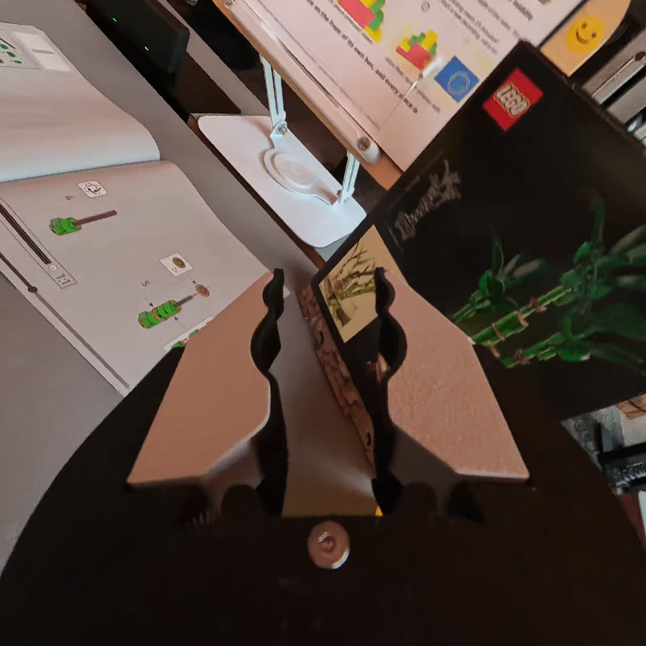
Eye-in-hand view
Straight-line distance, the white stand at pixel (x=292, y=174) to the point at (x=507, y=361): 14.3 inches.
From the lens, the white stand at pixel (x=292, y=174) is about 17.9 inches away.
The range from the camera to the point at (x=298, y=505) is 10.0 inches.
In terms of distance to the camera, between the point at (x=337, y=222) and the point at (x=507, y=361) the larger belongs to the point at (x=337, y=222).
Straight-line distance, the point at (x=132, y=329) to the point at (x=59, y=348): 1.7 inches.
